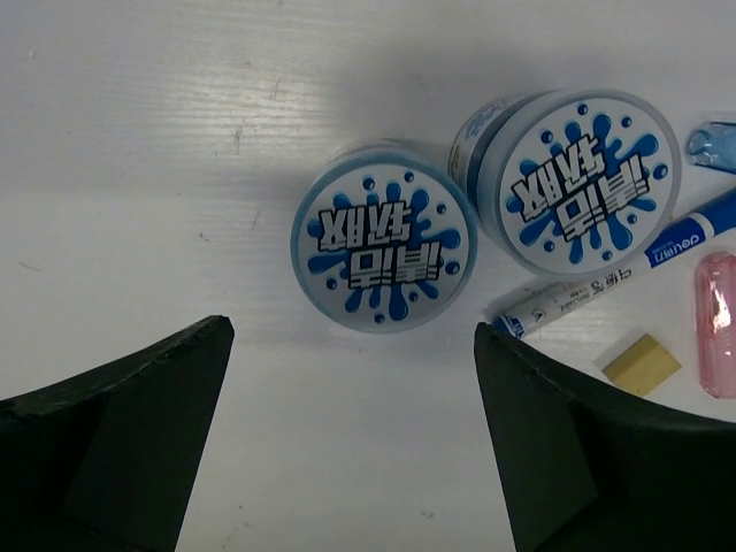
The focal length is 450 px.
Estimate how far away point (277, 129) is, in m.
0.203
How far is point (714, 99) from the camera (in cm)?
20.4
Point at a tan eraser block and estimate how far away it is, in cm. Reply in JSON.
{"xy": [648, 362], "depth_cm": 23.9}
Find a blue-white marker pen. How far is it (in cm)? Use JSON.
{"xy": [711, 219], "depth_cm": 21.2}
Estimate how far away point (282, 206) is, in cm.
21.5
